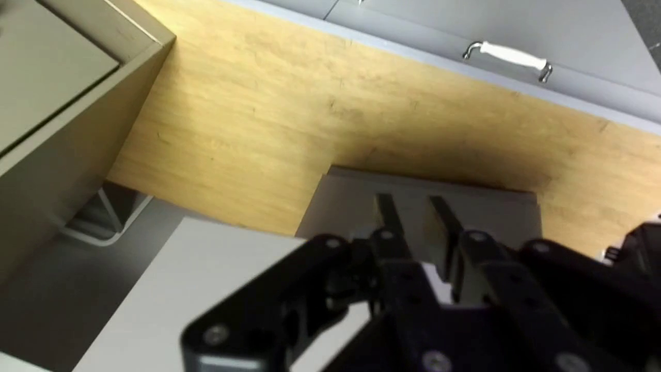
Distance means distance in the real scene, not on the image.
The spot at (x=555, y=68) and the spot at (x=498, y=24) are 0.103 meters apart.
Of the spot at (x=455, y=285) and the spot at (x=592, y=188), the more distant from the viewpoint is the spot at (x=592, y=188).
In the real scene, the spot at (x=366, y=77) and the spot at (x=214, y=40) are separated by 0.231 meters, point to point.
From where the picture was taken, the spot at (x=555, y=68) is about 0.541 meters away.
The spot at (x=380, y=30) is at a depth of 0.551 meters.
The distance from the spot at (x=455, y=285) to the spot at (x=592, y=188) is 0.618 meters.
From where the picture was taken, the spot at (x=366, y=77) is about 0.535 meters away.
